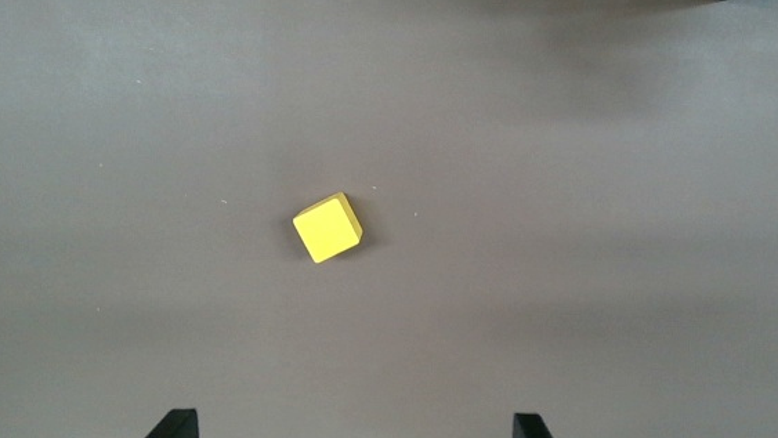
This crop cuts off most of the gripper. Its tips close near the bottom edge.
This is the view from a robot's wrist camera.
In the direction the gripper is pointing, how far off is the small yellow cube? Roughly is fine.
0.35 m.

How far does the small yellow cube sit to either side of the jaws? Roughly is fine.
0.05 m to the left.

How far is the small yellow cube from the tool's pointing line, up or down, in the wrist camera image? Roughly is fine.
0.02 m up.

